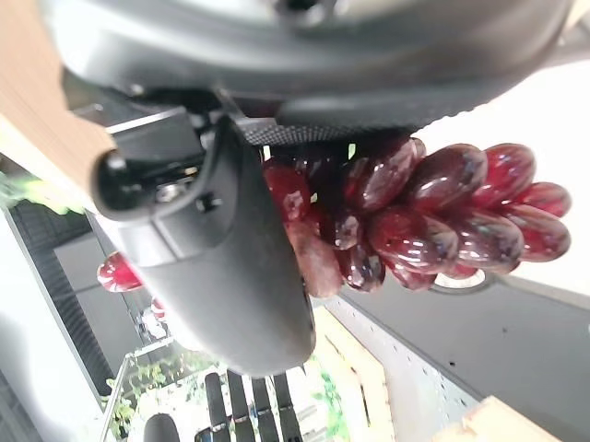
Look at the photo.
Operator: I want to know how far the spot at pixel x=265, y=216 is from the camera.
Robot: Approximately 2.6 inches
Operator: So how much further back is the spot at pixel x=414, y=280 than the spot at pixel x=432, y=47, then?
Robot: Approximately 2.2 inches
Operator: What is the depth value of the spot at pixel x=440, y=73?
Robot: Approximately 1.9 inches
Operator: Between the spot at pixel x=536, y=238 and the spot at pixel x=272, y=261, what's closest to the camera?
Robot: The spot at pixel x=272, y=261
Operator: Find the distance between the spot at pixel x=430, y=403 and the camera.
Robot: Approximately 24.9 inches
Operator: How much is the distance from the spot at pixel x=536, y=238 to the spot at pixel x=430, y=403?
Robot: Approximately 27.5 inches
